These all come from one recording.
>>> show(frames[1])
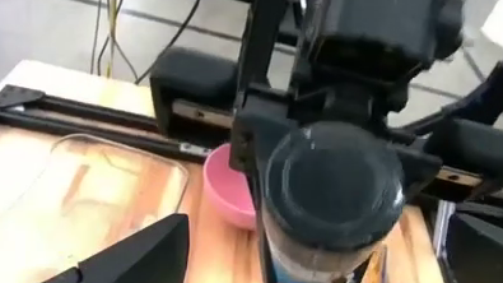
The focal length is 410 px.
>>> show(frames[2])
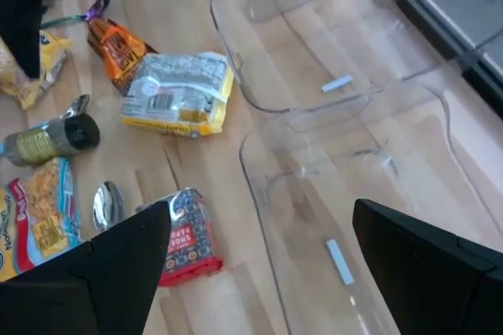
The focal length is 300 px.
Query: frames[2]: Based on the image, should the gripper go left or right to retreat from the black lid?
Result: right
